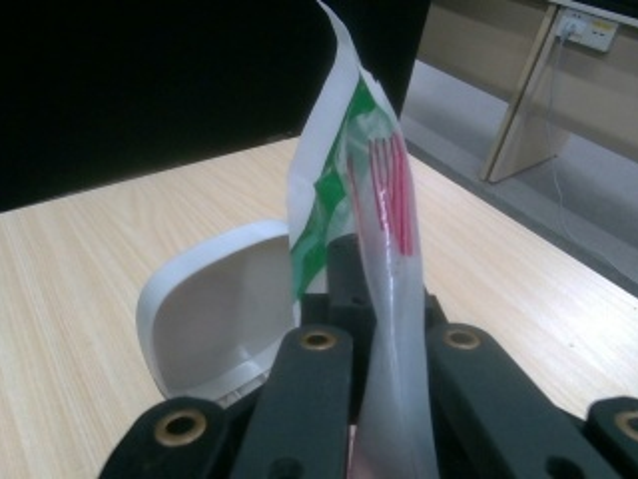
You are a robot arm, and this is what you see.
Query: How much further from the lens than the spot at (x=401, y=326) is the spot at (x=601, y=76)? I need it in m.
Result: 1.28 meters
Query: Give me the range from the camera to the spot at (x=234, y=240). I need it in m.
Result: 0.15 meters
Query: Say whether the spot at (x=521, y=24) sits closer to the lens than the spot at (x=138, y=136) does. Answer yes or no.
Result: no
Query: What is the depth value of the spot at (x=531, y=228)? I need it in m.
Result: 1.60 meters
